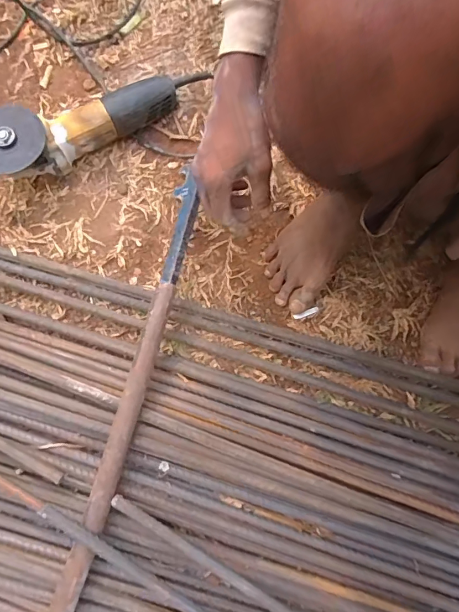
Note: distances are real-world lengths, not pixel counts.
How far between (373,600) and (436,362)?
292mm

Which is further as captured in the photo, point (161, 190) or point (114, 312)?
point (161, 190)

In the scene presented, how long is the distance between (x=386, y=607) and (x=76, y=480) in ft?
1.250

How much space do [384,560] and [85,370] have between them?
422 millimetres

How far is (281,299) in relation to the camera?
0.599 metres

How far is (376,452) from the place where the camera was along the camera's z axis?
1.743ft

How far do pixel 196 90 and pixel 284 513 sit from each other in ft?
2.025

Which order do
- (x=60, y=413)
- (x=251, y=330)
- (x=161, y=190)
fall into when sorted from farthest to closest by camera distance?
(x=161, y=190)
(x=251, y=330)
(x=60, y=413)

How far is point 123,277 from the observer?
0.609m

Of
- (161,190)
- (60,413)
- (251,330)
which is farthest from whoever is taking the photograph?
(161,190)

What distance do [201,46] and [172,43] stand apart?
1.82 inches

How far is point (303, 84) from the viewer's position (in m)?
0.190

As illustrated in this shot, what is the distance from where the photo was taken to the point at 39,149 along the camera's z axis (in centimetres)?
57.3

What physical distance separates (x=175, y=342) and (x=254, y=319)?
0.113 metres

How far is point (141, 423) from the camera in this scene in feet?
1.692

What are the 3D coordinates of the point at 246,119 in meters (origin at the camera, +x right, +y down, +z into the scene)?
(0.016, -0.180, 0.420)

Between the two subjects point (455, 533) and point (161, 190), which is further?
point (161, 190)

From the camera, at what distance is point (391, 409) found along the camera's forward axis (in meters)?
0.556

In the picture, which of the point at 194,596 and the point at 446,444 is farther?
the point at 446,444

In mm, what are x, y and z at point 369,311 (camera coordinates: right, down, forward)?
(194, 7, 602)

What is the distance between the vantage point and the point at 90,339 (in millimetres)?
569

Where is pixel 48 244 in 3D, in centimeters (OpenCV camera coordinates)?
(-26.0, -8.8, 62.2)

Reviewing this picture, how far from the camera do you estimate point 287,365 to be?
574 mm
